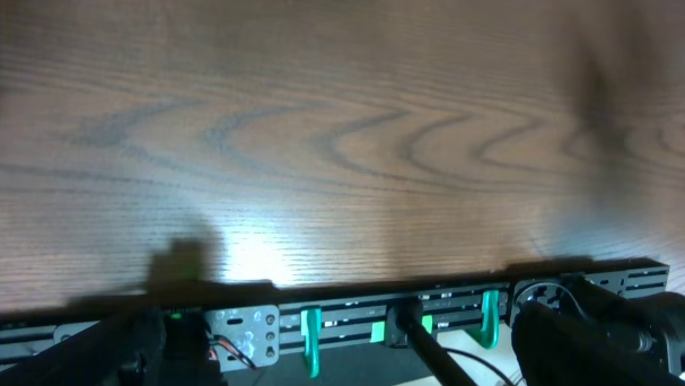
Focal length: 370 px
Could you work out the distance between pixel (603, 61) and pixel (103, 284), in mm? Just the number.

642

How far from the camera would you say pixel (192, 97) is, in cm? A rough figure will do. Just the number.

34

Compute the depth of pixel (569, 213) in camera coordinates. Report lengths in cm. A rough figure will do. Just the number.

51

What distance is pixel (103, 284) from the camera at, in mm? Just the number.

348

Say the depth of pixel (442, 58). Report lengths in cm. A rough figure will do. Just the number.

41

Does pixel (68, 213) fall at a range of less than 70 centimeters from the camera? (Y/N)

Y

